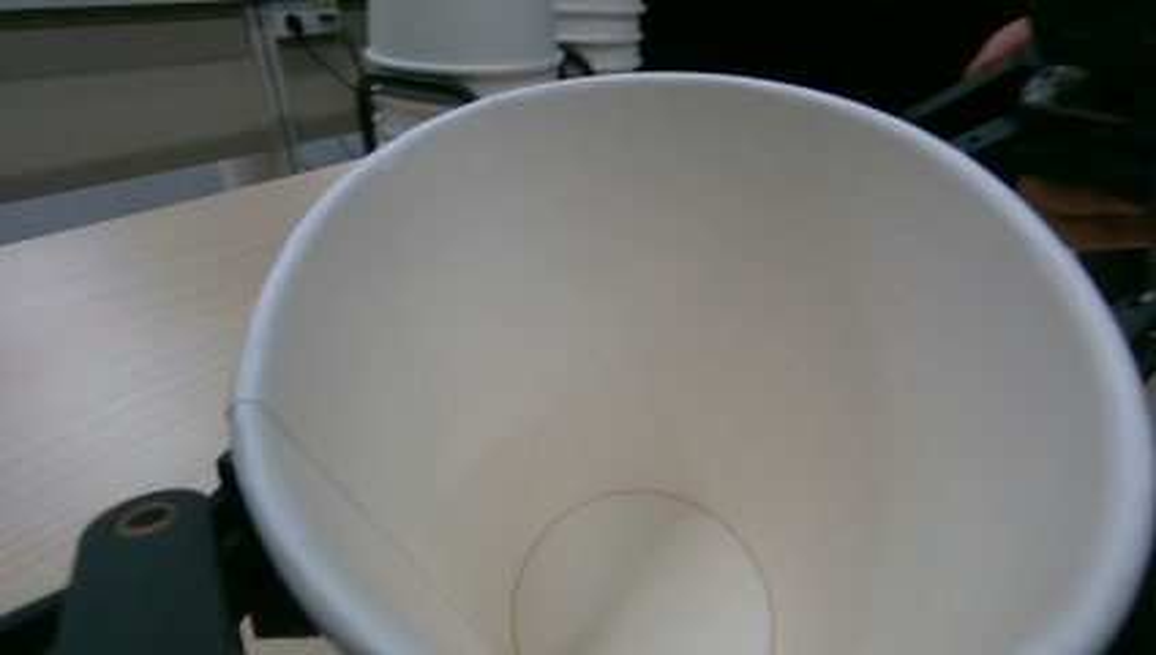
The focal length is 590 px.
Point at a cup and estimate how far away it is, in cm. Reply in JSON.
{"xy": [682, 380], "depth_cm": 14.2}
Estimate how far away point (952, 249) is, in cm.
8.0
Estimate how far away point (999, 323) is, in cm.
7.5
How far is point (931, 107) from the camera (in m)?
0.204
